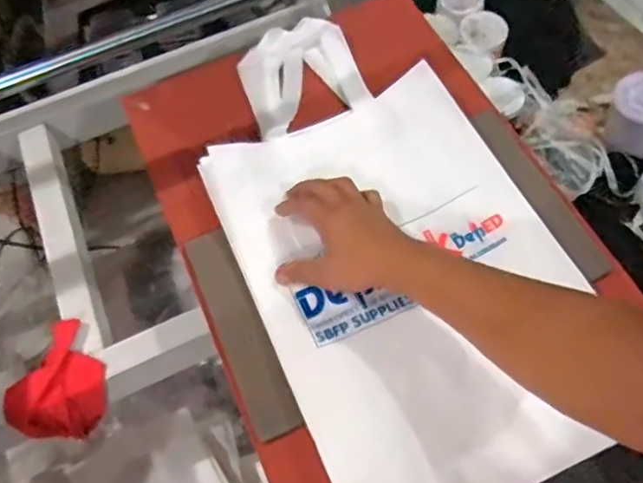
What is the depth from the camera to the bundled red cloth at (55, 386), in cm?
68.2
